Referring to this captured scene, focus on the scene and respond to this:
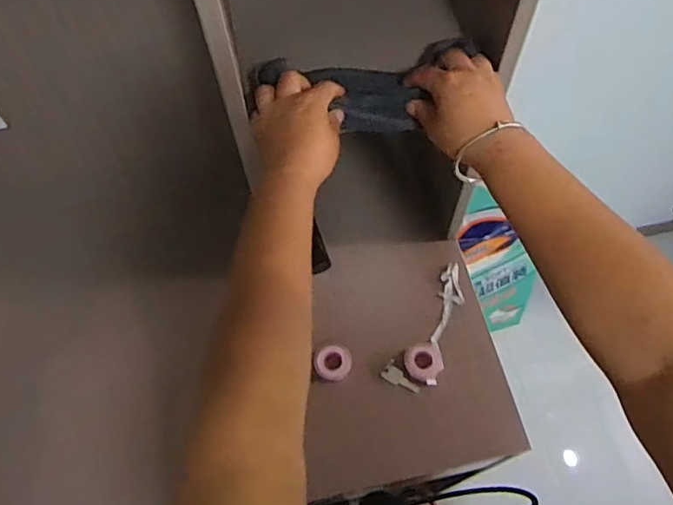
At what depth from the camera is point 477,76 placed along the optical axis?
48.4 cm

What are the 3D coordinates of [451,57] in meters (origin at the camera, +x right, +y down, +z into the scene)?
(0.110, -0.187, 0.519)

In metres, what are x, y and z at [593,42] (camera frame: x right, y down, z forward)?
(0.746, -0.608, 1.564)

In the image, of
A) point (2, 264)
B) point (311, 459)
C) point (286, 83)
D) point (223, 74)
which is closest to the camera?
point (223, 74)

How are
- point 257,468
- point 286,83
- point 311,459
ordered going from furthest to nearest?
point 311,459, point 286,83, point 257,468

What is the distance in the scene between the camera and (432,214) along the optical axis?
88.9 cm

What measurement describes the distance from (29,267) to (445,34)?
0.744 metres

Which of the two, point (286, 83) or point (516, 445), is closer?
point (286, 83)

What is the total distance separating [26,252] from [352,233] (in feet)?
1.772

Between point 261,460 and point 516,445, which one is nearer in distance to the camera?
point 261,460

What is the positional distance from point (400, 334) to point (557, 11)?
51.92 inches

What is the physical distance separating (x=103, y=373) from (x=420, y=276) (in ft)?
1.894

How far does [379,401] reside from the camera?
0.729m

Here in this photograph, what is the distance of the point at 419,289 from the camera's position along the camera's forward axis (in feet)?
2.580

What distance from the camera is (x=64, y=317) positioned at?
917 millimetres

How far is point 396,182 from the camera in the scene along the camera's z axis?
35.29 inches

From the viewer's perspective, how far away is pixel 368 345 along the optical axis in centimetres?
74.0

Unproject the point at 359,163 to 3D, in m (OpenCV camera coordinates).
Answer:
(0.038, -0.148, 0.898)

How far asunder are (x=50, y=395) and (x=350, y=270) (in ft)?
1.732

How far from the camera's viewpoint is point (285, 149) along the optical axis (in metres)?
0.476

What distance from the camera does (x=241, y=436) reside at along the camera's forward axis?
1.098ft

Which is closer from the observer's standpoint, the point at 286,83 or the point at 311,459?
the point at 286,83

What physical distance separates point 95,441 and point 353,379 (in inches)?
19.49
